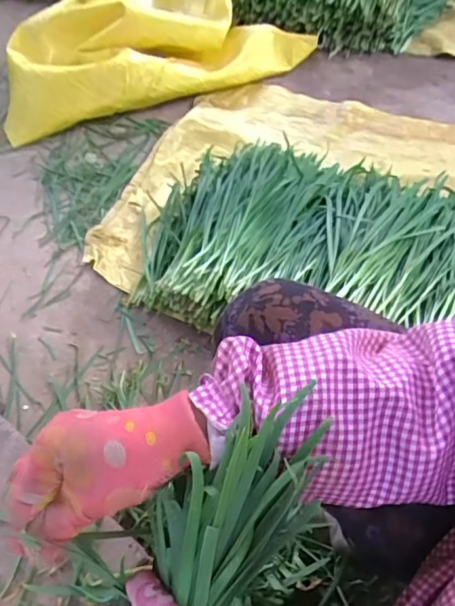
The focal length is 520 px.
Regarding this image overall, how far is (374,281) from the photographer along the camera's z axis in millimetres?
712

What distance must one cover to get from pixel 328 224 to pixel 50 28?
2.593 feet

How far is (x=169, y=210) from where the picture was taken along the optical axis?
39.70 inches

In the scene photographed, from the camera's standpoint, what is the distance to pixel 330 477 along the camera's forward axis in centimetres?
30.7

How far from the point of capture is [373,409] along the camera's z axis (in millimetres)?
307

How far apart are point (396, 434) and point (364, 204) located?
59.6cm

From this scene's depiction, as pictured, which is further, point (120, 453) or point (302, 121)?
point (302, 121)

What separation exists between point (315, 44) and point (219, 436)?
3.739 ft

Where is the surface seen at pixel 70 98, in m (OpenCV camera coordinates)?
(-0.308, -0.380, 1.163)

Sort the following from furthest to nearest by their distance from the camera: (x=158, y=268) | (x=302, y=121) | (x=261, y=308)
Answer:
1. (x=302, y=121)
2. (x=158, y=268)
3. (x=261, y=308)

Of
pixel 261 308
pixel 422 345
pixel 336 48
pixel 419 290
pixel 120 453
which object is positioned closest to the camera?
pixel 120 453

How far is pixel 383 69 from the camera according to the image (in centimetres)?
122.3

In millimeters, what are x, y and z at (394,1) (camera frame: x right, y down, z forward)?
(349, -592, 1231)

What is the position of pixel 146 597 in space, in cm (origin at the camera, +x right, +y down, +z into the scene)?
(-4.9, 17.5, 27.6)

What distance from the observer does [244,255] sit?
807mm

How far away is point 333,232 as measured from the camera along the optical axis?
81.0 cm

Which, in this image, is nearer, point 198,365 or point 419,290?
point 419,290

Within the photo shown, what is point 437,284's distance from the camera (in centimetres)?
71.2

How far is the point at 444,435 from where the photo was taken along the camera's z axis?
0.300 meters

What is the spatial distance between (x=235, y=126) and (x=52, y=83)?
1.202ft

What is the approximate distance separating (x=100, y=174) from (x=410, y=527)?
940mm

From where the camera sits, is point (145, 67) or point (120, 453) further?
point (145, 67)
